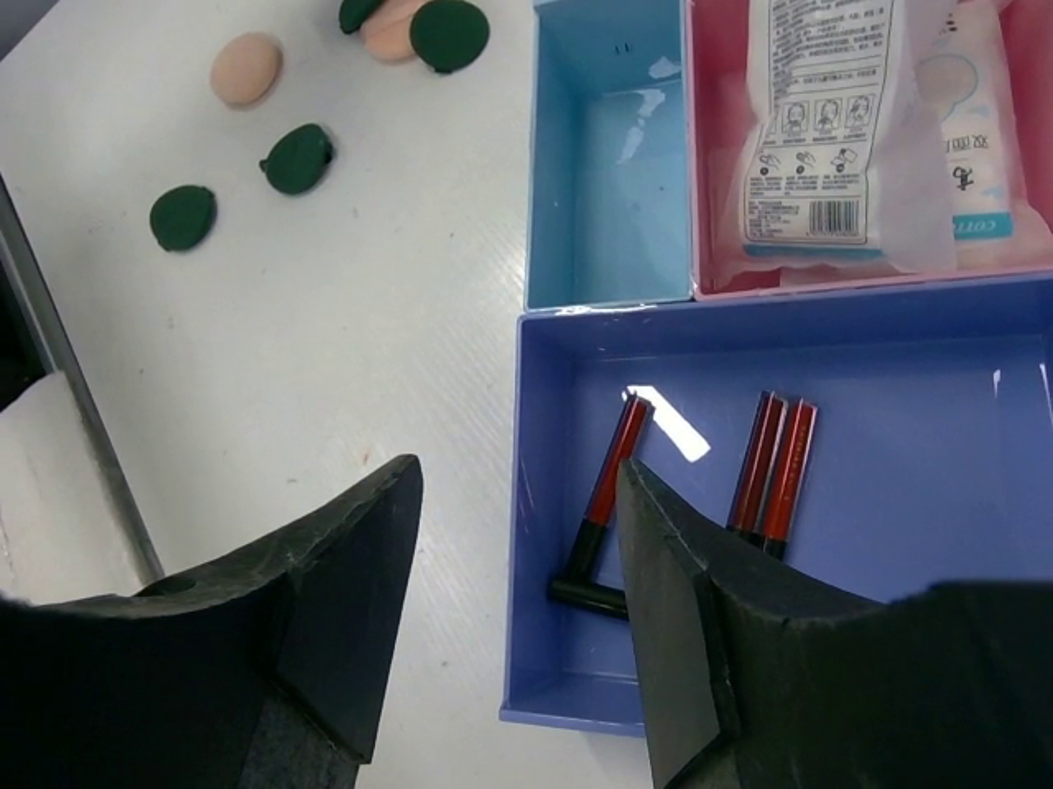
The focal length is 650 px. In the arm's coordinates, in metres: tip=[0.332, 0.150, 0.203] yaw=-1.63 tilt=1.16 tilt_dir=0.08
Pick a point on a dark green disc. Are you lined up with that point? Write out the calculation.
Dark green disc: pixel (298, 163)
Going straight down, the gripper lands at: (644, 522)
Offset right in the image ≈ -0.227 m
Offset up in the image ≈ 0.243 m
Image right, in the arm's axes = (cos(yaw), sin(yaw)) = (cos(-1.63), sin(-1.63)) = (-0.059, -0.998)
Image up, in the arm's axes = (-sin(yaw), cos(yaw)) = (0.998, -0.059)
Move = offset right * image right + offset up * image up = -0.227 * (-0.059, -0.998) + 0.243 * (0.998, -0.059) = (0.256, 0.212) m
New position = tip + move = (0.332, 0.150) + (0.256, 0.212) = (0.588, 0.362) m
Distance to move = sqrt(0.256^2 + 0.212^2) = 0.332 m
Lined up (within 0.02 m)? 0.332 >= 0.02, so no
